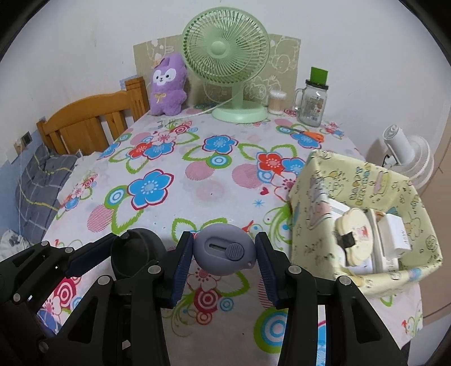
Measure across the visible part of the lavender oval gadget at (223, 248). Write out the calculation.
Real span ≈ 3.7 cm
Endpoints: (216, 223), (231, 274)
Apparent span = sqrt((231 - 216)^2 + (274 - 223)^2) = 53 px
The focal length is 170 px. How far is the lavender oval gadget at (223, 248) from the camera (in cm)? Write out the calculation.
Depth = focal length * real span / apparent span = 170 * 3.7 / 53 = 11.9 cm
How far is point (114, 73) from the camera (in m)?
0.478
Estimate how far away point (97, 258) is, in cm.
10.1
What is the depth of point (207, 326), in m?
0.141
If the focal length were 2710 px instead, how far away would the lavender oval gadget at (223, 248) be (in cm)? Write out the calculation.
Depth = focal length * real span / apparent span = 2710 * 3.7 / 53 = 189.2 cm
